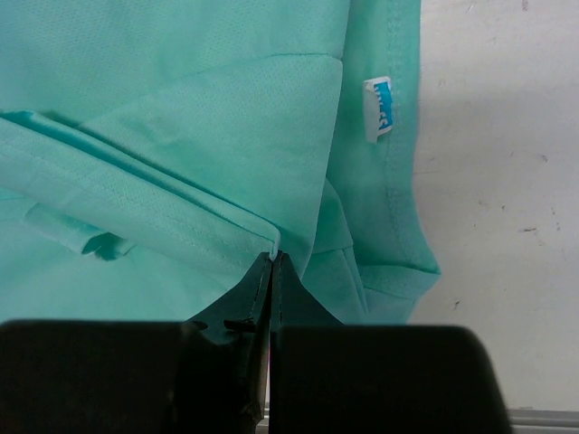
Input: Pixel column 251, row 34 vs pixel column 251, row 273: is the first one farther from the camera?
A: No
B: Yes
Output: B
Input: Checking: how far is pixel column 214, row 80 from my camera right now?
A: 0.158 meters
B: 0.083 meters
Output: A
Input: Quick one: depth of pixel column 269, row 303?
A: 0.097 meters
B: 0.178 meters
Output: A
Input: Looking at this photo, what's the depth of pixel column 316, row 313?
A: 0.085 meters
B: 0.059 meters
C: 0.040 meters
Output: A
Input: Which of these two is further from the camera: pixel column 124, row 89, pixel column 34, row 222?
A: pixel column 124, row 89
B: pixel column 34, row 222
Output: B
Input: Tell me how far it is between pixel column 34, row 222 and pixel column 269, row 303.
A: 0.095 meters
B: 0.329 meters
C: 0.051 meters
D: 0.176 meters
Output: D
